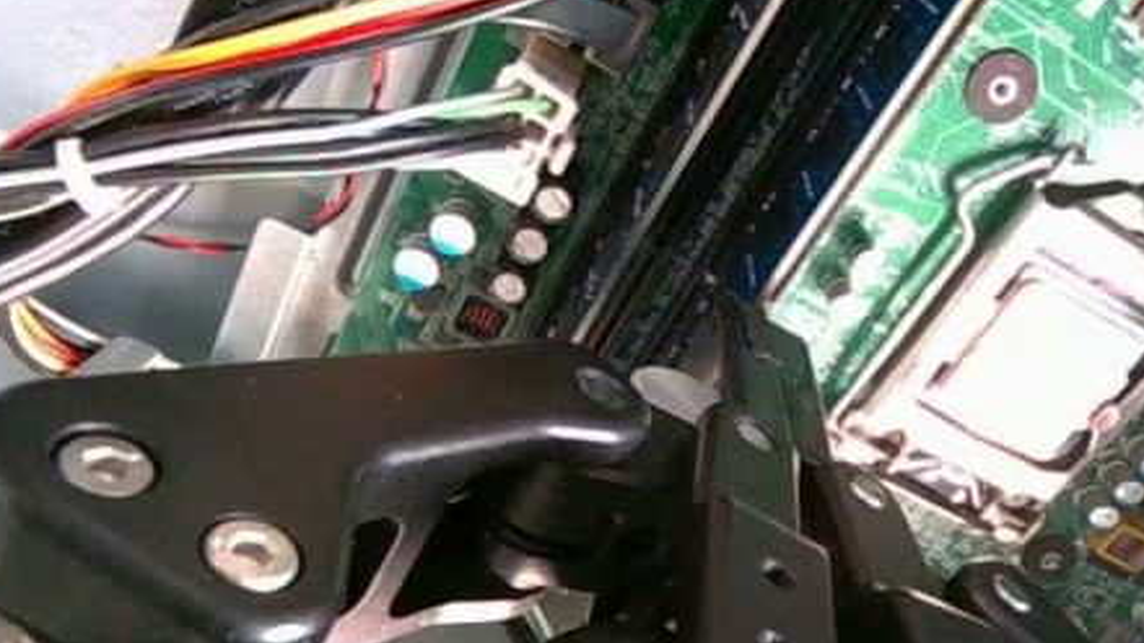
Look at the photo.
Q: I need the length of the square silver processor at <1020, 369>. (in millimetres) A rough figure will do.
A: 65 mm
